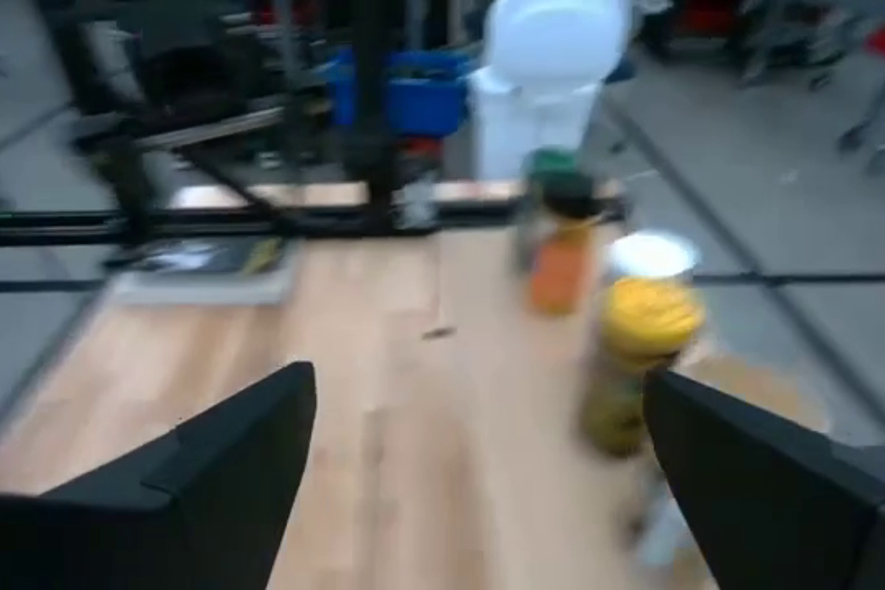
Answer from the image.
**Robot, is the jar near 651,310 under 29 cm from your finger tips?
Options: No | Yes**
Yes

